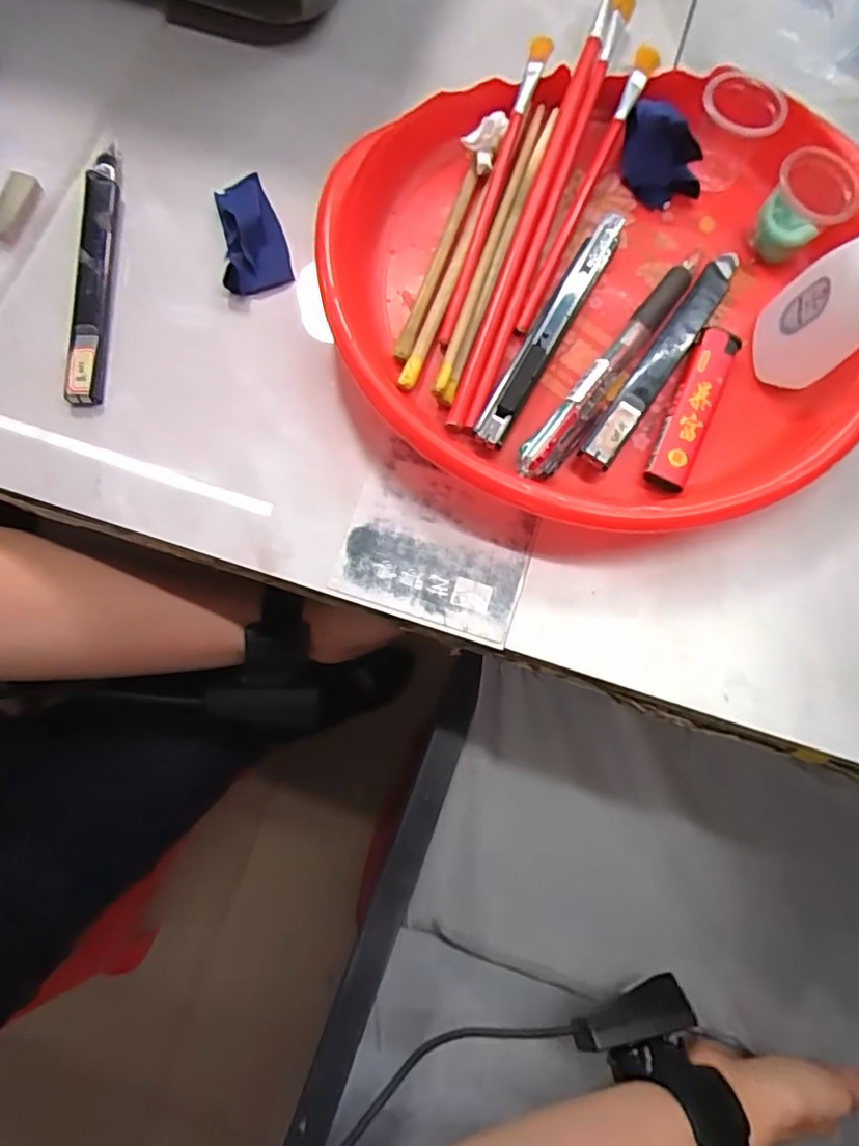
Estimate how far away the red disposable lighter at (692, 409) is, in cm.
26.8
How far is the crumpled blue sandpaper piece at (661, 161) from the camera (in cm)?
28.7
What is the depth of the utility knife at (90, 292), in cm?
28.4
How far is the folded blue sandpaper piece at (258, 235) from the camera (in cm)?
29.1
